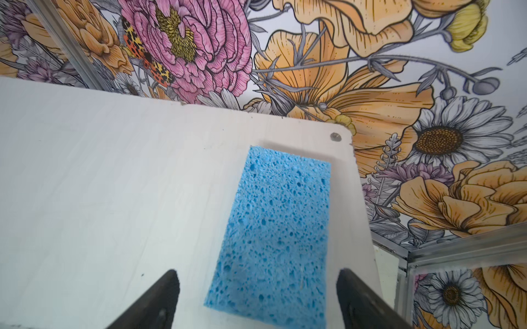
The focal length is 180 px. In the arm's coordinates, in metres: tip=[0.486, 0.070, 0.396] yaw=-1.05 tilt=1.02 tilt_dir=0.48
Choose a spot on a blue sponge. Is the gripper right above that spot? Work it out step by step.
Blue sponge: at (268, 286)
Spot straight below the gripper: (253, 283)
Gap right in the image ≈ 0.009 m
Gap up in the image ≈ -0.002 m
Image right, in the arm's axes = (cos(yaw), sin(yaw)) = (cos(-1.05), sin(-1.05)) = (0.498, -0.867)
Image up, in the arm's axes = (-sin(yaw), cos(yaw)) = (0.867, 0.498)
Move = gap right × image right + gap up × image up = 0.009 × (0.498, -0.867) + (-0.002) × (0.867, 0.498) = (0.003, -0.009) m
Goal = tip + move = (0.486, 0.070) + (0.003, -0.009) = (0.489, 0.061) m
Length of the move = √(0.003² + (-0.009)²) = 0.009 m
Lined up (within 0.02 m)? 0.009 < 0.02, so yes
